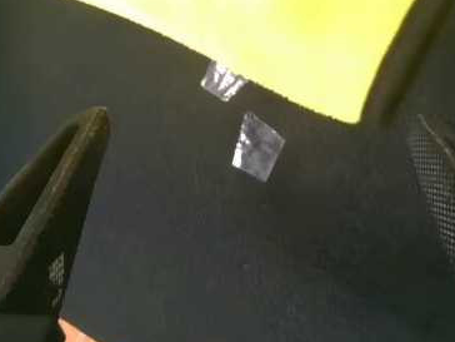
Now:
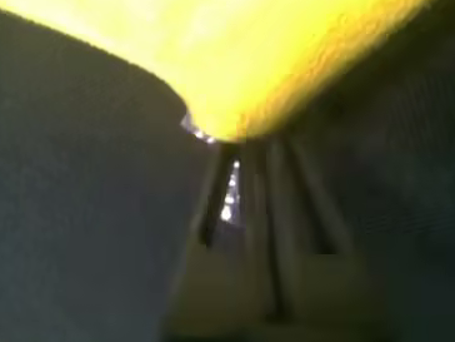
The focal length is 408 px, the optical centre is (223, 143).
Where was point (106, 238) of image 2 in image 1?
[135, 188]
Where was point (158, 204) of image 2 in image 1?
[180, 155]
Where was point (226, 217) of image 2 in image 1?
[237, 162]
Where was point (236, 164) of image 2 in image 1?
[246, 115]
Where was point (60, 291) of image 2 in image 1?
[91, 240]
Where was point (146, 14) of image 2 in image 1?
out of view
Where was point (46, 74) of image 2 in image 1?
[91, 48]
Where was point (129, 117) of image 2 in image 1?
[159, 81]
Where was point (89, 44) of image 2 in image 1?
[128, 22]
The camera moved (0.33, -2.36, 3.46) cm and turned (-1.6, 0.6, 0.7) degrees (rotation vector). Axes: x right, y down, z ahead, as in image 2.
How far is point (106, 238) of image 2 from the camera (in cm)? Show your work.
Match in image 1: (135, 188)
Lens distortion: small
Without the rotation = (135, 188) rotated by (1.6, -0.6, -0.7) degrees = (131, 178)
Shift in y = 178 - 238 = -60 px
Pixels from centre = 178 - 143 = 35 px
Depth = (focal length * move down - pixels from centre * move ahead) / shift = (408 * (-2.36) - 35 * 3.46) / (-60) = (-962.88 - 121.1) / (-60) = -1083.98 / (-60) = 18.1 cm
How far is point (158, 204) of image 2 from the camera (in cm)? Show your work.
Match in image 1: (180, 155)
Lens distortion: small
Without the rotation = (180, 155) rotated by (1.6, -0.6, -0.7) degrees = (176, 144)
Shift in y = 144 - 204 = -60 px
Pixels from centre = 144 - 143 = 1 px
Depth = (focal length * move down - pixels from centre * move ahead) / shift = (408 * (-2.36) - 1 * 3.46) / (-60) = (-962.88 - 3.46) / (-60) = -966.34 / (-60) = 16.1 cm
